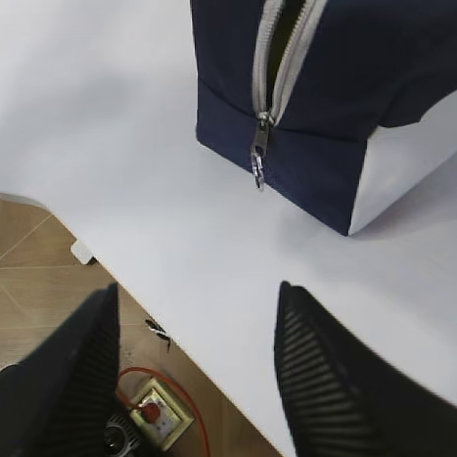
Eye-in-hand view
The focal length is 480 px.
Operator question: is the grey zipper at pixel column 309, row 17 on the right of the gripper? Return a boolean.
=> True
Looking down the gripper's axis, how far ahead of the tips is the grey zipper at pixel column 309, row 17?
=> 10.6 cm.
